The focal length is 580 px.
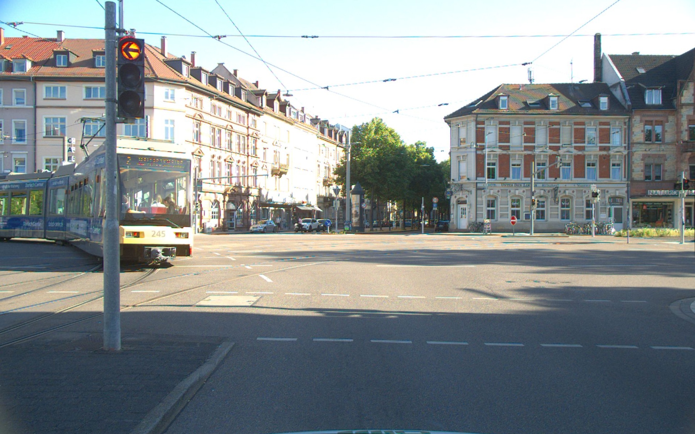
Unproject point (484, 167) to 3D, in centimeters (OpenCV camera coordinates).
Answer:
(1299, -432, 5789)

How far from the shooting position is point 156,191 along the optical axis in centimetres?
1978

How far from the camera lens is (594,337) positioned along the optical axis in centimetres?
746

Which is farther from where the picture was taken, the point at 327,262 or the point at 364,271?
the point at 327,262

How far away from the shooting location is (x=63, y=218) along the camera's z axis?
2565 centimetres

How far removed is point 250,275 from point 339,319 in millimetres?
5843

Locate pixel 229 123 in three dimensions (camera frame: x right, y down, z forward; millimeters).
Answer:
(-14541, -10126, 68701)

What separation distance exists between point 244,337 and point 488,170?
59.4 metres

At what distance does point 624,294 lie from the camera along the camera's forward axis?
11542 millimetres

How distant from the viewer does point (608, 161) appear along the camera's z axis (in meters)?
58.1

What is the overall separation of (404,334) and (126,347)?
3.28 m

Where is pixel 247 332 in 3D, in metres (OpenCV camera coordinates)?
(-1.31, 1.41, 7.25)

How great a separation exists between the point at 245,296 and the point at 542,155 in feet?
172

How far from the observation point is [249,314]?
8428 mm

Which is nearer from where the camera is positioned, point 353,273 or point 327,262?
point 353,273

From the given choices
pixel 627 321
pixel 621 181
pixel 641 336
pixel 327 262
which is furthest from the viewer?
pixel 621 181

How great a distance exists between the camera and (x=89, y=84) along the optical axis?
57.1 m

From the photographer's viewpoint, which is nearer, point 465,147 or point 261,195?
point 465,147

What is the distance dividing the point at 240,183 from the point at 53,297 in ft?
205

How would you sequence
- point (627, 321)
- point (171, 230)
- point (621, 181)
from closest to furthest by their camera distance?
point (627, 321), point (171, 230), point (621, 181)

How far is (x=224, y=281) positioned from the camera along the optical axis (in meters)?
12.4

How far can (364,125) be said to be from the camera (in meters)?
69.4

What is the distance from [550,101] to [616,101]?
24.8 ft
